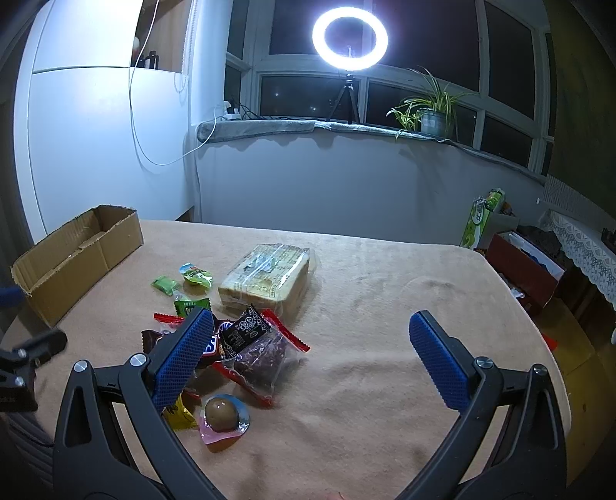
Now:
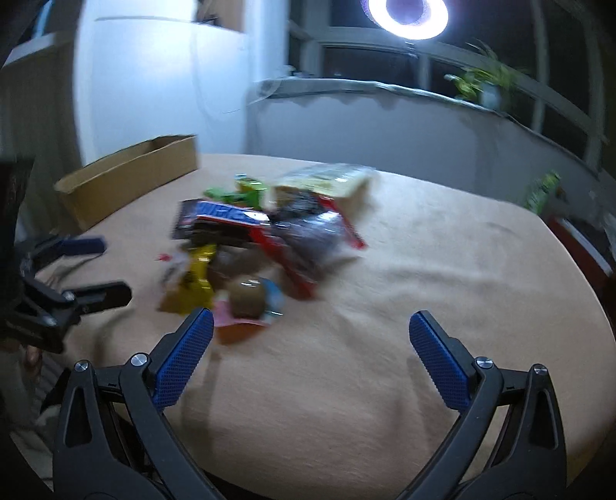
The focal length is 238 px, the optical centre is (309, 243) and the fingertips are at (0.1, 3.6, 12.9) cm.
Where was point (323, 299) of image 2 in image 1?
[280, 407]
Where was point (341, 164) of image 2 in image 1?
[281, 246]
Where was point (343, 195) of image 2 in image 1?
[285, 297]
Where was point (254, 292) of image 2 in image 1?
[225, 412]
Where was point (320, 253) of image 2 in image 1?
[271, 374]
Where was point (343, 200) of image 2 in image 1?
[285, 302]
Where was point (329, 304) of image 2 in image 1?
[285, 411]
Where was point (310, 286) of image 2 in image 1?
[268, 400]
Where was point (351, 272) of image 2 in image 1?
[299, 377]
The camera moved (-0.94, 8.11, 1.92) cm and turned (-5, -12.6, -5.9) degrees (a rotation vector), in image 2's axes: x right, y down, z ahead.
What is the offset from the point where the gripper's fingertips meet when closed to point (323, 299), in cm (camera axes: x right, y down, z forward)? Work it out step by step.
Match in image 1: (280, 407)
Lens distortion: too large to triangulate
Depth ≈ 15.3 cm
Right of the camera = (x - centre x) × depth / focal length = (323 - 309) × 15.3 / 238 = 0.9 cm
Down from the camera = (y - centre y) × depth / focal length = (299 - 243) × 15.3 / 238 = 3.6 cm
From the fingertips = (right, down, depth) - fingertips = (0.9, 3.6, 15.3) - (0.1, 3.6, 12.9) = (0.8, 0.0, 2.4) cm
Between the fingers? no
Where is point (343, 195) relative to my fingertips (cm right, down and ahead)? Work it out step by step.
Match in image 1: (285, 297)
Lens distortion: small
Corrected for the turn = (285, 297) rotated by (5, 12.6, 5.9) degrees = (333, 275)
Parallax in y = 275 - 195 = 80 px
Pixels from centre = 275 - 243 = 32 px
Depth = (focal length × move down - pixels from centre × move ahead) / parallax = (238 × 8.11 - 32 × 1.92) / 80 = (1930.18 - 61.44) / 80 = 1868.74 / 80 = 23.4 cm
Right of the camera ≈ 3.5 cm
Down from the camera ≈ -4.8 cm
From the fingertips = (right, down, depth) - fingertips = (3.5, -4.8, 23.4) - (0.1, 3.6, 12.9) = (3.4, -8.4, 10.5) cm
Between the fingers? no
